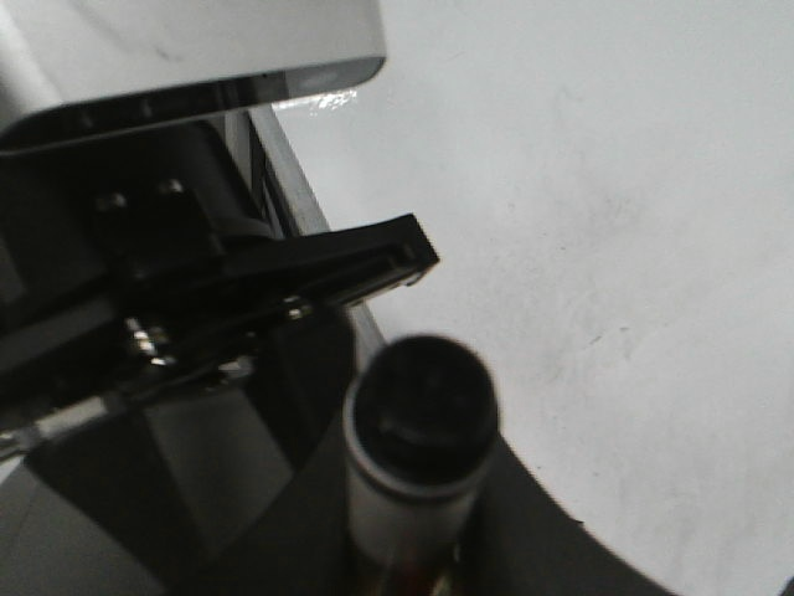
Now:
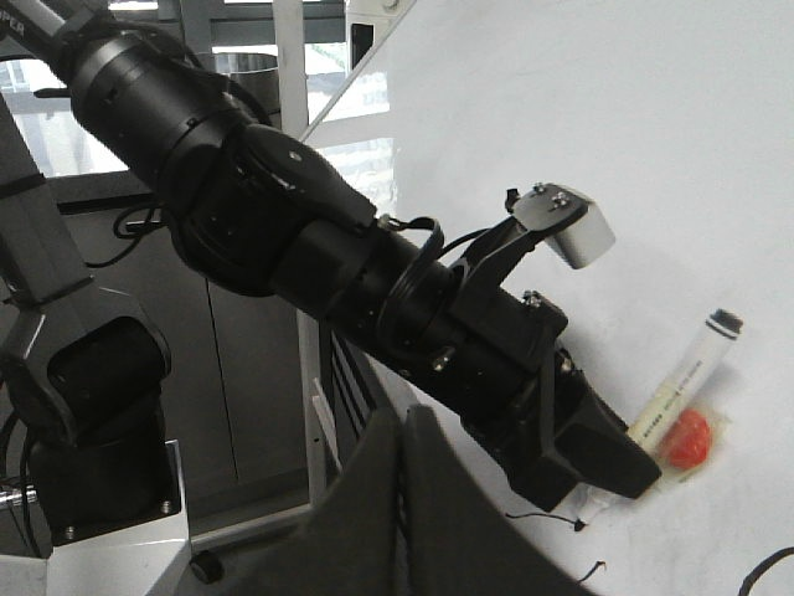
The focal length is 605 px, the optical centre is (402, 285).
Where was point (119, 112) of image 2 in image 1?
moved
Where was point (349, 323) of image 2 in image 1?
moved
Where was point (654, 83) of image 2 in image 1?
out of view
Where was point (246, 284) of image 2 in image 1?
moved
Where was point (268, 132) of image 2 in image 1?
moved
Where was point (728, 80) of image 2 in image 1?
out of view
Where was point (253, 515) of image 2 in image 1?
hidden
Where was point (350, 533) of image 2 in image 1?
on the gripper
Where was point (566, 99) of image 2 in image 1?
out of view
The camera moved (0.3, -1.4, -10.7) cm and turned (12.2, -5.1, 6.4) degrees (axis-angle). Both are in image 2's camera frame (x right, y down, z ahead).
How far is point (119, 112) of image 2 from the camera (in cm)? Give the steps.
In image 1: it moved, so can't triangulate
Estimated depth ≈ 24.4 cm
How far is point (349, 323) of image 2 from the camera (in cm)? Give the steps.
In image 1: it moved, so can't triangulate
Estimated depth ≈ 26.4 cm
